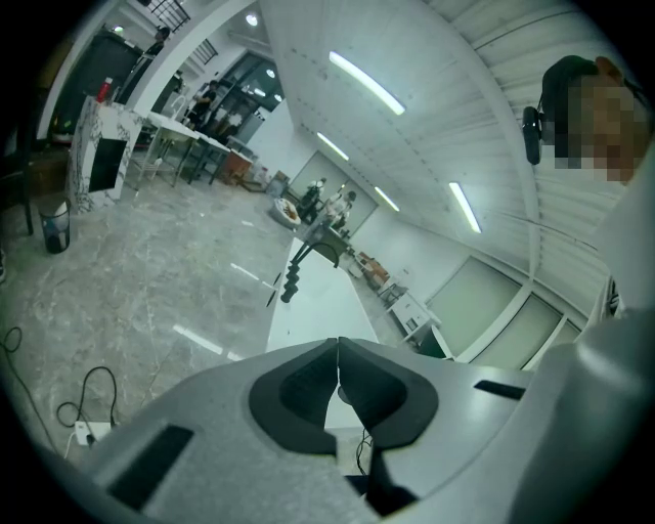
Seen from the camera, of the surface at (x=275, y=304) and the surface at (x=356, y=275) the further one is the surface at (x=356, y=275).
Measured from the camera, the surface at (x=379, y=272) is 5.0 m away.
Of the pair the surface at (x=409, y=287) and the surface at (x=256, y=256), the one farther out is the surface at (x=409, y=287).
